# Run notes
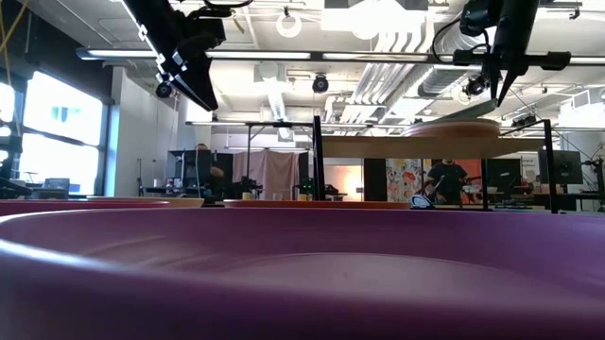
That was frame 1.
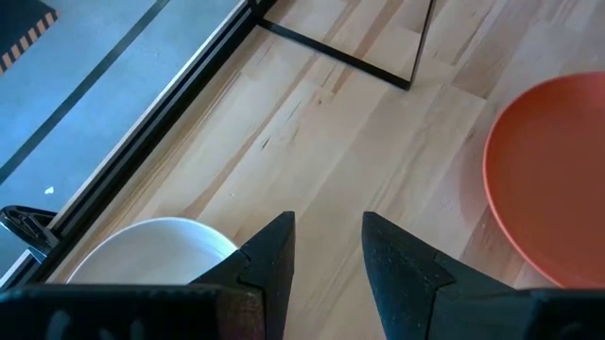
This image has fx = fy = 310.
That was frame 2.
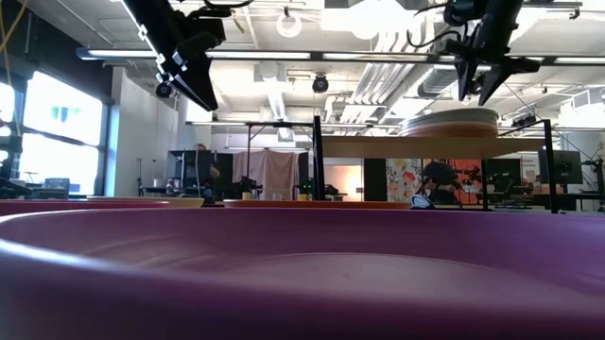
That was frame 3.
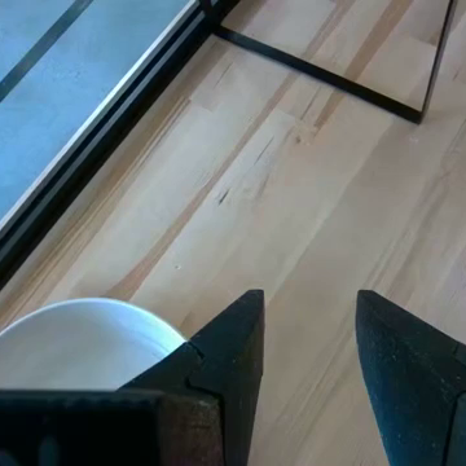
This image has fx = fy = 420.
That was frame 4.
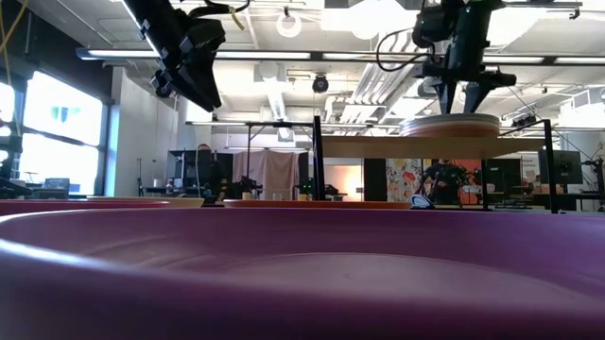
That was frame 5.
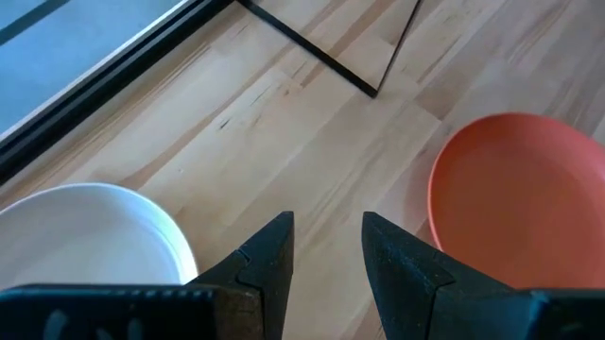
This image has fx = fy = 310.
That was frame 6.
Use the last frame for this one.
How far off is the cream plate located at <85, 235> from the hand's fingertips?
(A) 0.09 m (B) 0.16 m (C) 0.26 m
C
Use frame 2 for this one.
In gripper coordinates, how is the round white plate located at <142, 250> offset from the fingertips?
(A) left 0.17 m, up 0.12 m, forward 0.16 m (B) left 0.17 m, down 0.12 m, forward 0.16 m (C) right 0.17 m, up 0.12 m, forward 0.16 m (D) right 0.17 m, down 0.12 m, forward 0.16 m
B
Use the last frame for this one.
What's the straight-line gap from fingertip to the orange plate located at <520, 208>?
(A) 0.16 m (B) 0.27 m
B
